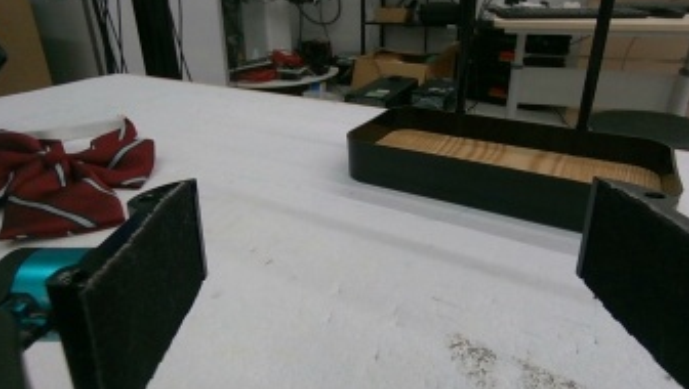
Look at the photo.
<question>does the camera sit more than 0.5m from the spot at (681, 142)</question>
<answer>yep</answer>
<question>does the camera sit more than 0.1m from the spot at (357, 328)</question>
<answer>yep</answer>
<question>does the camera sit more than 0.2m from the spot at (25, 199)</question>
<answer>yep</answer>
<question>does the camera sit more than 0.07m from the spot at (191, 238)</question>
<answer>yep</answer>
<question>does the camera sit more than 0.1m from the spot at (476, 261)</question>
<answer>yep</answer>
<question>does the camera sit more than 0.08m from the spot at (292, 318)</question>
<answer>yep</answer>
